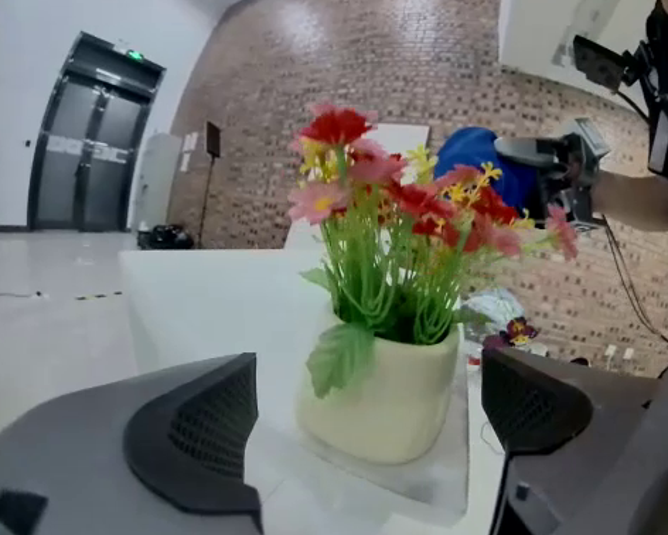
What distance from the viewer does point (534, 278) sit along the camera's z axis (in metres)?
1.098

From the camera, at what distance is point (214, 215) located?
2.628 meters

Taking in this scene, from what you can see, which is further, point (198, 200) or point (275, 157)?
point (198, 200)

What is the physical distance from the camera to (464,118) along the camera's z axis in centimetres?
121.1

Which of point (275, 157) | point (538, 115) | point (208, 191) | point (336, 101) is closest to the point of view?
point (538, 115)

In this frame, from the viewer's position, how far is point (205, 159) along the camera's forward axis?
2702 mm

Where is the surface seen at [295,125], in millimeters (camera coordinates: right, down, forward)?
(-442, -1433, 1940)

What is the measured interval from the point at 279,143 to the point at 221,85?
6.474 feet

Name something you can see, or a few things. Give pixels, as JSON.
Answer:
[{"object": "cream flower pot", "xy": [389, 402]}]

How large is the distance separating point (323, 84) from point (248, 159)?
45.91 inches

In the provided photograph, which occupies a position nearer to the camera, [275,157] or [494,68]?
[494,68]

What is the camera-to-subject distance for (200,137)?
2.785 metres

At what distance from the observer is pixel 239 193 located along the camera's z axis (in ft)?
7.754

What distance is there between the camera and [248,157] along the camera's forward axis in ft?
7.463

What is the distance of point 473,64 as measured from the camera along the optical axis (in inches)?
42.65

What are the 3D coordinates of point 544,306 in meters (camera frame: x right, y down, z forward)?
(1.451, 0.313, 1.072)

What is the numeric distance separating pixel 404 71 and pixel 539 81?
1.177 meters

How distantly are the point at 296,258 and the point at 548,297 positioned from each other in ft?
5.450
